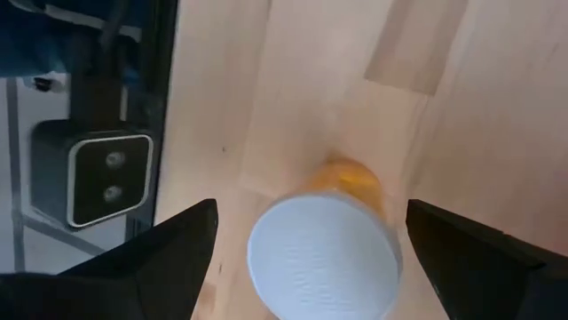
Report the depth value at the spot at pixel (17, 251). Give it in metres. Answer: 1.670 m.
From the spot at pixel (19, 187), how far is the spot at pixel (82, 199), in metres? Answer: 1.982 m.
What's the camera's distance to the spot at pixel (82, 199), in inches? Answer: 5.1 in.
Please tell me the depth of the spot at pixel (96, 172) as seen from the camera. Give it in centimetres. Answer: 13.2 cm.
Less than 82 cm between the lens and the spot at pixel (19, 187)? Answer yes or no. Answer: No.
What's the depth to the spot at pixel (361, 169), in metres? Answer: 0.138 m.
